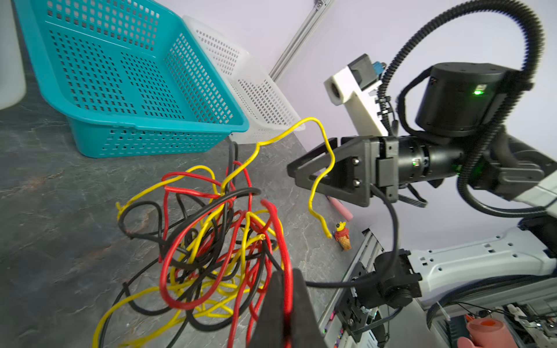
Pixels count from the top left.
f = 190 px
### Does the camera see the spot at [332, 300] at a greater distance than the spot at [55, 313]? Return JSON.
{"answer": true}

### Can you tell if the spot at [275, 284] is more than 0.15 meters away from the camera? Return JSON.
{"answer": false}

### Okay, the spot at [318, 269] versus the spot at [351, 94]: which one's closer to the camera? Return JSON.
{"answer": "spot at [351, 94]"}

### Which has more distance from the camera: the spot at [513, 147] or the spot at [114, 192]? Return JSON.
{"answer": "spot at [114, 192]"}

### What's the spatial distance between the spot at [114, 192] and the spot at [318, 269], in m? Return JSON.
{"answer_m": 0.394}

